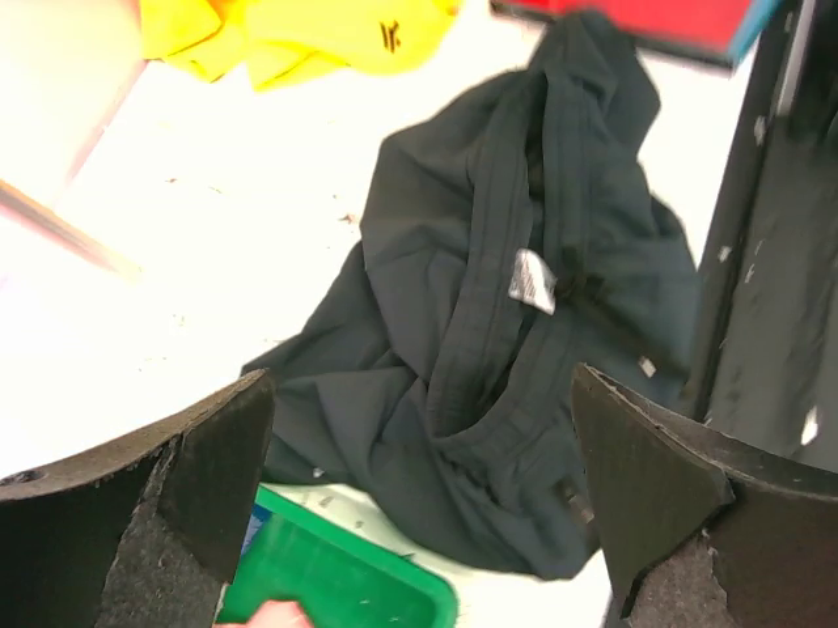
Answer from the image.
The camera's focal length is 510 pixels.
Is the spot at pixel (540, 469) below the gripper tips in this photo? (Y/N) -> Y
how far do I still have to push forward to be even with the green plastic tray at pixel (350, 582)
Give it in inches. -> 0.3
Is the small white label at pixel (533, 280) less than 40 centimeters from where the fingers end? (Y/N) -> Y
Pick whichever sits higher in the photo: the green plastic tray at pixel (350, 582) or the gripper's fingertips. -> the gripper's fingertips
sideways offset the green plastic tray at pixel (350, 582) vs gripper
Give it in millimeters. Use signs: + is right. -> -56
